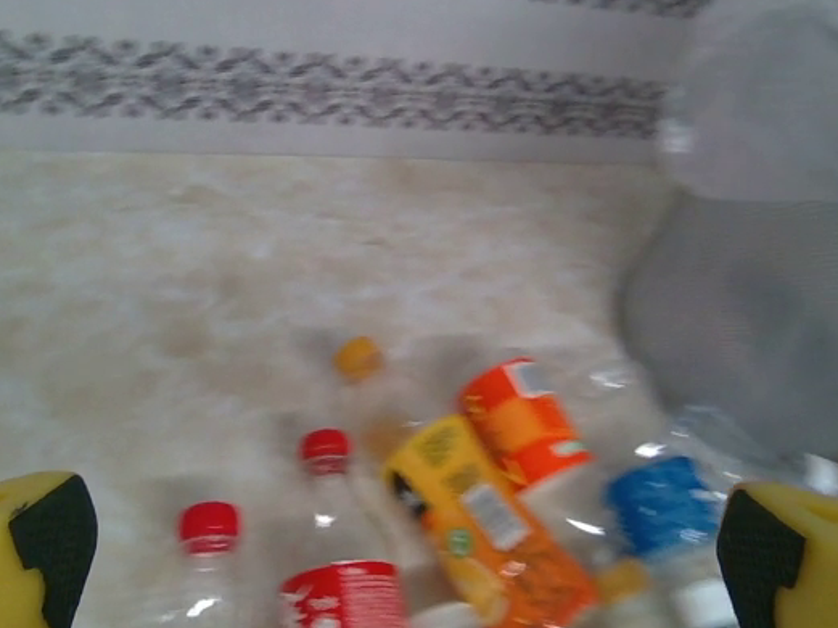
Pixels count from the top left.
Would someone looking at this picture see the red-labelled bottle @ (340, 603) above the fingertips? No
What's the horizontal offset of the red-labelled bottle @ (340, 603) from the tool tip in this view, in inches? 1.2 inches to the left
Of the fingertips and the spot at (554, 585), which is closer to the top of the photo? The fingertips
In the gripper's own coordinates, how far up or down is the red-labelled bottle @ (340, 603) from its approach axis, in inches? 7.5 inches down
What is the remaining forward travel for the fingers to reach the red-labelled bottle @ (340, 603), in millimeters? Approximately 126 millimeters
